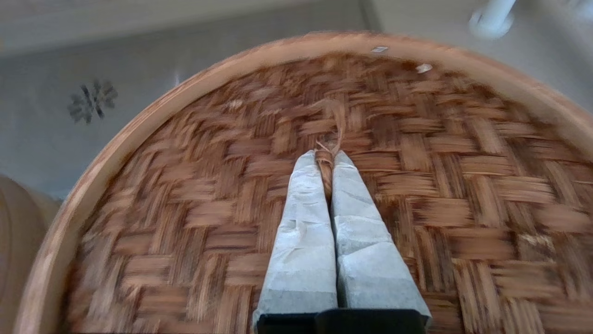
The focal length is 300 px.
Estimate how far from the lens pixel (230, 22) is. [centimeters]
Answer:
Approx. 60 centimeters
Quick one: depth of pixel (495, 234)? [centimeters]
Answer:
Approx. 13 centimeters
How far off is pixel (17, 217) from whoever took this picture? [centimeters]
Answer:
Approx. 22 centimeters
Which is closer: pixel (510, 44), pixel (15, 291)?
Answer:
Pixel (15, 291)
